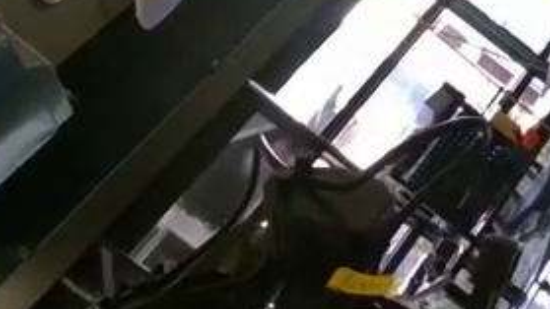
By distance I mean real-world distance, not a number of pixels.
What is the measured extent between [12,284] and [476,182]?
2410mm

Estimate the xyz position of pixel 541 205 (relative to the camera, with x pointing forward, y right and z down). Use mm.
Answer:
(3650, 1604, 297)

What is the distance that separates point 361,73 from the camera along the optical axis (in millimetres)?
4112

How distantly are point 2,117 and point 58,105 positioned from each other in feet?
1.072

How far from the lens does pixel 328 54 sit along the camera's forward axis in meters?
4.131

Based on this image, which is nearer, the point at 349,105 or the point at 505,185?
the point at 505,185

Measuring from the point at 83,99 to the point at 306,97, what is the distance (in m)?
1.249

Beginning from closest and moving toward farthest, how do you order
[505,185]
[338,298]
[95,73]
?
[338,298] → [505,185] → [95,73]

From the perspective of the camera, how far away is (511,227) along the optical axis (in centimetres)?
363.8

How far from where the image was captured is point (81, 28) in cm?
382.5

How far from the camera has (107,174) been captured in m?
3.697

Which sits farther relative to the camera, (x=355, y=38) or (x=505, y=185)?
(x=355, y=38)

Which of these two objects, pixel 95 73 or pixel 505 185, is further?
pixel 95 73

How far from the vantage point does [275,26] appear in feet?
13.366

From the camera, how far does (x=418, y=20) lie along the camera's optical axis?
4194 mm

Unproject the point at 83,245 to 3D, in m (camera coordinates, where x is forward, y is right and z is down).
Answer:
(3.574, -0.984, 0.489)

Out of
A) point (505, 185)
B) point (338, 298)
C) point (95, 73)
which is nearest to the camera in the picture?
point (338, 298)

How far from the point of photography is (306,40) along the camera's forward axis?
4.121 metres

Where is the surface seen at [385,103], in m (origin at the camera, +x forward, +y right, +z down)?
(4.048, 0.706, -0.323)

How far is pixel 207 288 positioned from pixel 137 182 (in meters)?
3.323

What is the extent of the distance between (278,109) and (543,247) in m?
1.808

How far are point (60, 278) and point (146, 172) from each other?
713 millimetres

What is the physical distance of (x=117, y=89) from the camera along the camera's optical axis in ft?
12.660
